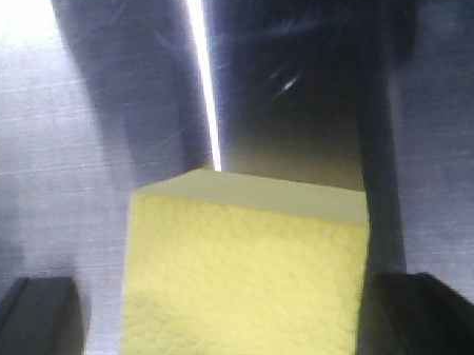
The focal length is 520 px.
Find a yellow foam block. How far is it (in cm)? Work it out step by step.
Pixel: (245, 267)
Endpoints: (124, 293), (356, 320)
Size in pixels = √((356 - 124)² + (320 - 293)²) = 234 px
Actual size ≈ 4.9 cm
Depth = focal length × actual size / size in pixels = 520 × 4.9 / 234 = 10.9 cm
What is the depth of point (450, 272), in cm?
17.2
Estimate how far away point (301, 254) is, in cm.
10.5
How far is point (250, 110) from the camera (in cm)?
18.3
